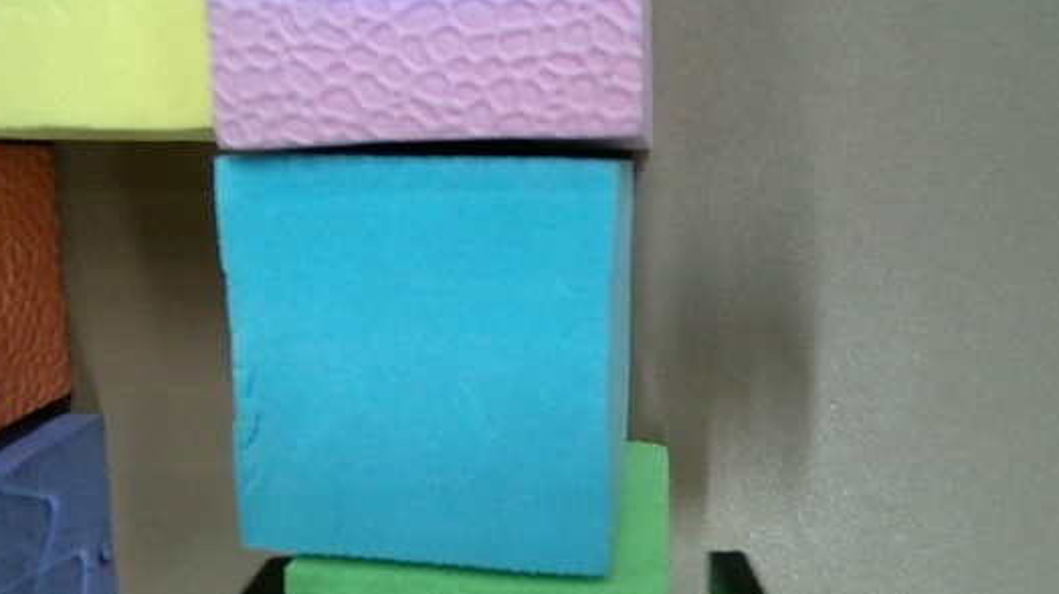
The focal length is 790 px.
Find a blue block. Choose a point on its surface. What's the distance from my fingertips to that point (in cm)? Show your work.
Where the fingertips would meet: pixel (508, 572), depth: about 16.4 cm
Blue block: pixel (427, 306), depth: about 11.1 cm
Ahead = object depth - fingertip depth = 11.1 - 16.4 = -5.3 cm
Right of the fingertips: about -0.8 cm
Down from the fingertips: about -5.7 cm
Distance = sqrt(ahead^2 + right^2 + down^2) = sqrt((-5.3)^2 + (-0.8)^2 + (-5.7)^2) = 7.8 cm
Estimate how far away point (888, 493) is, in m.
0.169
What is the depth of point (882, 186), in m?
0.159
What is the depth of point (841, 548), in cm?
17.2
